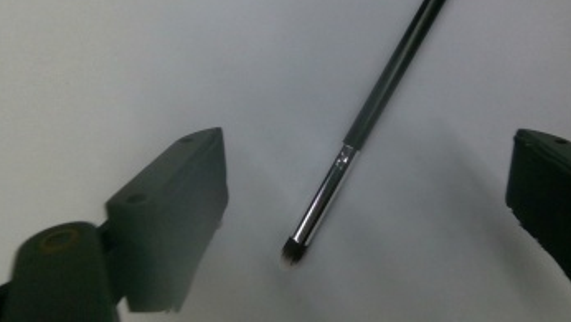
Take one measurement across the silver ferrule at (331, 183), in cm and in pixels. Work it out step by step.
True size: about 4.2 cm
Endpoints: (298, 243), (352, 148)
Size in pixels = sqrt((352 - 298)^2 + (243 - 148)^2) = 109 px
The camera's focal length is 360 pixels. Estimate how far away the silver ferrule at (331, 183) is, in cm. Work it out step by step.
Distance = focal length * true size / size in pixels = 360 * 4.2 / 109 = 13.9 cm
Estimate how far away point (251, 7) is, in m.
0.144
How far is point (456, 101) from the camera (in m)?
0.133
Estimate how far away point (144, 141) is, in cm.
14.9
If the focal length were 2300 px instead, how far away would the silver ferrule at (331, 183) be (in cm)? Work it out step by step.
Distance = focal length * true size / size in pixels = 2300 * 4.2 / 109 = 88.6 cm
